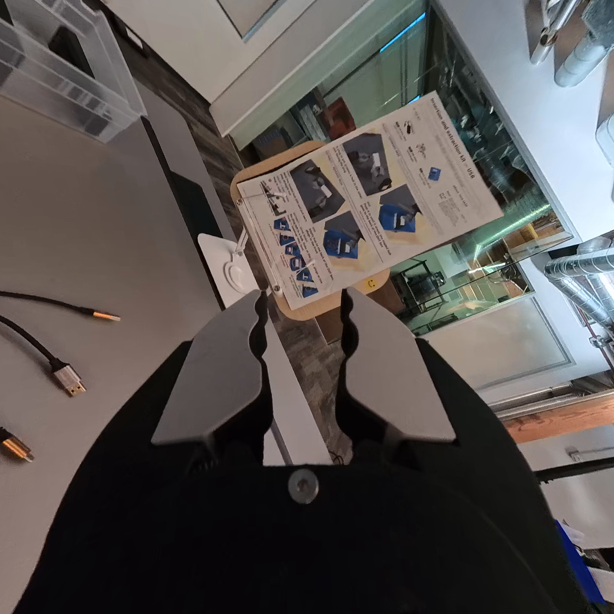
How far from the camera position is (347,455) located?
228.1cm

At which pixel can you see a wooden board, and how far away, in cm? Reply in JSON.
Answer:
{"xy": [307, 312], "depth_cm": 50.3}

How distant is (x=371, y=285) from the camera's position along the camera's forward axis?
505mm

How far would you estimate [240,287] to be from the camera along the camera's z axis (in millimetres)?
621

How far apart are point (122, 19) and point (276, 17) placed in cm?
139.4

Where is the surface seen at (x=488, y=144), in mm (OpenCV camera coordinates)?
(2437, -2180, 3453)

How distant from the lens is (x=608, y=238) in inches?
95.67

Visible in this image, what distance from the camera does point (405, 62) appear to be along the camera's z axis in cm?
383.1

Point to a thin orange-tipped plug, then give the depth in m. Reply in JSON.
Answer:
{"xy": [106, 315], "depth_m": 0.329}

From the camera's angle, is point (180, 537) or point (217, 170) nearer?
point (180, 537)

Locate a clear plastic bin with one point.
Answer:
(59, 66)

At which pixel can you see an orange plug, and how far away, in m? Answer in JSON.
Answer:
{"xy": [13, 445], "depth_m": 0.220}

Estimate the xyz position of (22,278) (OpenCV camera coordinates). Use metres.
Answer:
(-0.312, -0.032, 0.282)

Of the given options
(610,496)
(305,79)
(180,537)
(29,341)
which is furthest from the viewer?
(610,496)

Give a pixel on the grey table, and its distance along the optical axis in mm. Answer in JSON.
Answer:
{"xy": [83, 206], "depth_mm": 378}

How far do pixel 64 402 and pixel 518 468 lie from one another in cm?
37.3

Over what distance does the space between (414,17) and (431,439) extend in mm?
5056

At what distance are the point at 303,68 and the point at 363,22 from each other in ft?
2.360

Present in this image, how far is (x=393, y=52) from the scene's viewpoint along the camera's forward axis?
358.7 centimetres

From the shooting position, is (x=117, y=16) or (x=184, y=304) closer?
(x=184, y=304)

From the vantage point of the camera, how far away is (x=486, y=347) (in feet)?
11.606

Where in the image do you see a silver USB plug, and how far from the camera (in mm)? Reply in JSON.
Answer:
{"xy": [68, 377], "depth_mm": 271}

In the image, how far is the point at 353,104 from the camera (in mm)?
4143
